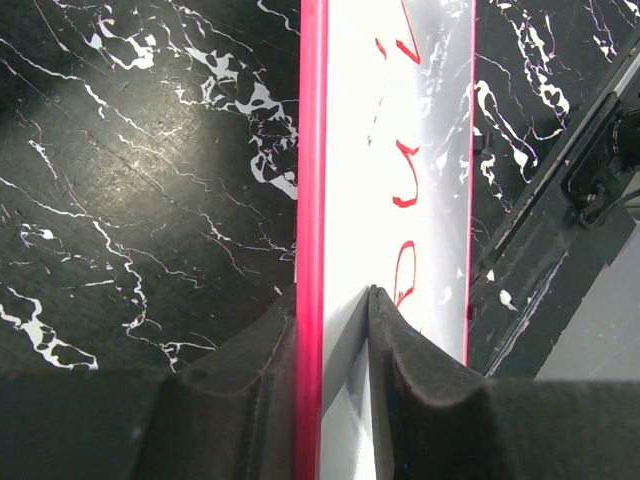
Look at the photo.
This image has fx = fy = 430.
delta depth the spot at pixel [122, 55] vs the spot at pixel [387, 261]?
=> 13.2 centimeters
the spot at pixel [157, 276] or the spot at pixel [452, 70] nearer to camera
=> the spot at pixel [452, 70]
the spot at pixel [27, 244] or the spot at pixel [441, 94] nearer to camera
=> the spot at pixel [441, 94]
